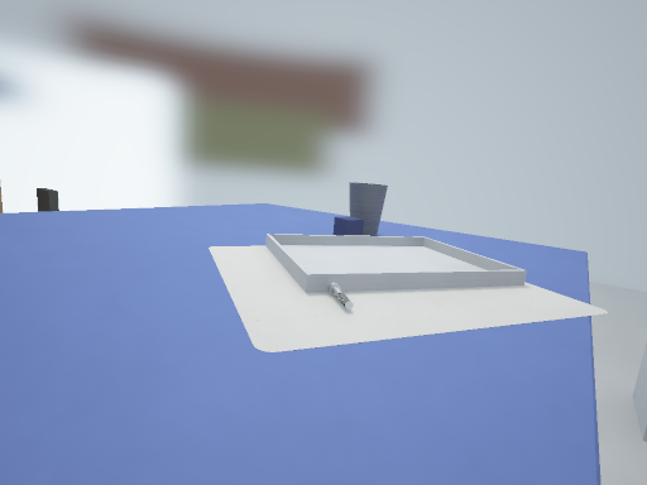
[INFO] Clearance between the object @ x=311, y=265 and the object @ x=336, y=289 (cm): 0.5
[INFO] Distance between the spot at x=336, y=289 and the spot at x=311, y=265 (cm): 11.8
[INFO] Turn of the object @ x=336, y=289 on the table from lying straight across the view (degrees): 74
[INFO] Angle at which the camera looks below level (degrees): 11
